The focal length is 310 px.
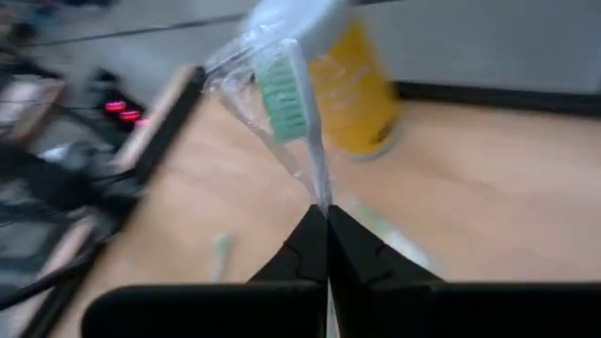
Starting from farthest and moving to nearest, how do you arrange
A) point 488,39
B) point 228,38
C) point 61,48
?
point 61,48
point 228,38
point 488,39

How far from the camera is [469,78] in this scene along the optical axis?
39.5 centimetres

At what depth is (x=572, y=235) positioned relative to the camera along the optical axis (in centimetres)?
27.1

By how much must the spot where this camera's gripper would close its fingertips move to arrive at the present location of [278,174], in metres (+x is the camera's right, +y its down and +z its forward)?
(-0.043, -0.007, 0.377)

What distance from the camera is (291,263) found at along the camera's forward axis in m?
0.07

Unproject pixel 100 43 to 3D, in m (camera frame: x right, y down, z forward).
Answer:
(-3.042, -1.893, 4.636)

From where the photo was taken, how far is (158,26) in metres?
3.75

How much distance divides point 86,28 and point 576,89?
638.6cm

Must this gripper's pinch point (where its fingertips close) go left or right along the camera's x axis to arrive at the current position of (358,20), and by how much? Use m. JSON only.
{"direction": "right", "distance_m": 0.044}

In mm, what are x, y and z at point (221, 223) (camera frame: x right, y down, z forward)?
(-128, 94, 501)

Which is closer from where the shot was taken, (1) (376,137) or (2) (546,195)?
(2) (546,195)

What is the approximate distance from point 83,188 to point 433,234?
626 millimetres

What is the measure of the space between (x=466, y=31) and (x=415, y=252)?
0.33 m

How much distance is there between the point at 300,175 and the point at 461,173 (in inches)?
8.45

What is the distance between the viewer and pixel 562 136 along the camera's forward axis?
12.14 inches

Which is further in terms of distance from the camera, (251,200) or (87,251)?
(87,251)

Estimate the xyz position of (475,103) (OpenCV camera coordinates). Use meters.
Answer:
(0.214, -0.077, 0.367)

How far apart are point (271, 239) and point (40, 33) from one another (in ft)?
21.05

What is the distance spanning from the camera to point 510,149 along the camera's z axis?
0.33m

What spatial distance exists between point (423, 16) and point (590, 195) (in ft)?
1.14

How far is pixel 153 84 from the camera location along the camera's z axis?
3.03 meters

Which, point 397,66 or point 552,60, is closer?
point 552,60

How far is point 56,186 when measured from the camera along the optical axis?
55.0 centimetres

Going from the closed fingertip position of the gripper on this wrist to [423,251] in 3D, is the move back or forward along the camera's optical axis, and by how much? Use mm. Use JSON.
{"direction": "forward", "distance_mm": 218}

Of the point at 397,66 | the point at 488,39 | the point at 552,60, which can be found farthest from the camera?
the point at 397,66

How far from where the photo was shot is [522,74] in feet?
1.19

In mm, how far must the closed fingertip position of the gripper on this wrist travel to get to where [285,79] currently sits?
52
